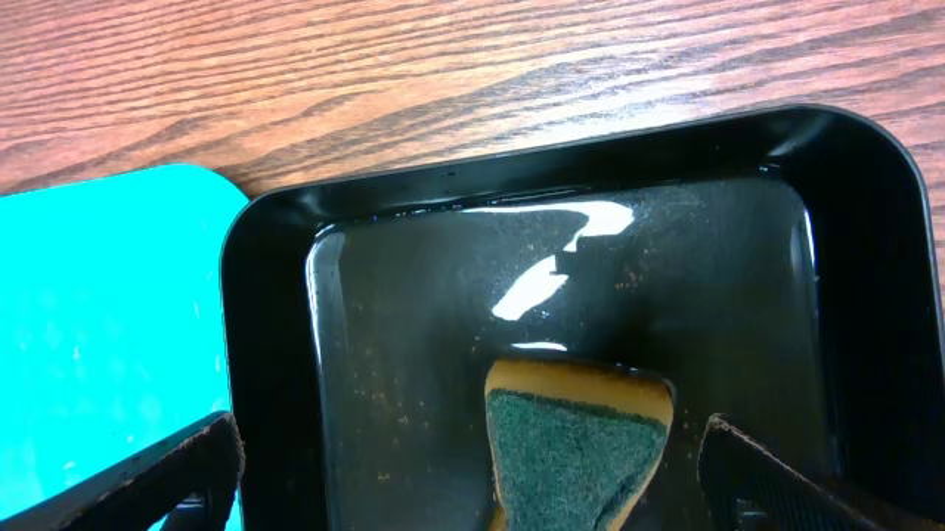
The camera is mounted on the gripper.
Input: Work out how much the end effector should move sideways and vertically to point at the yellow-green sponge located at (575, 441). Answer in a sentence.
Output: Lining up the fingers on the yellow-green sponge located at (575, 441) means moving them 3.0 cm to the right and 3.0 cm down.
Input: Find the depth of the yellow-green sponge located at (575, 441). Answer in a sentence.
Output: The yellow-green sponge located at (575, 441) appears at a camera distance of 13.4 cm.
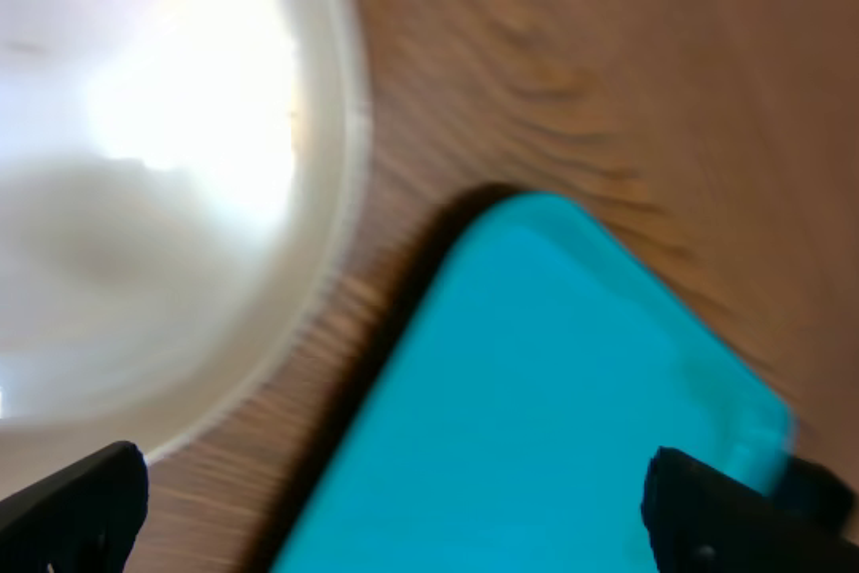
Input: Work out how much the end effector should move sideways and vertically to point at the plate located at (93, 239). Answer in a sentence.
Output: Lining up the fingers on the plate located at (93, 239) means moving them 8.3 cm to the left and 2.2 cm up.
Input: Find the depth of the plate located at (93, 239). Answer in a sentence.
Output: The plate located at (93, 239) appears at a camera distance of 14.3 cm.
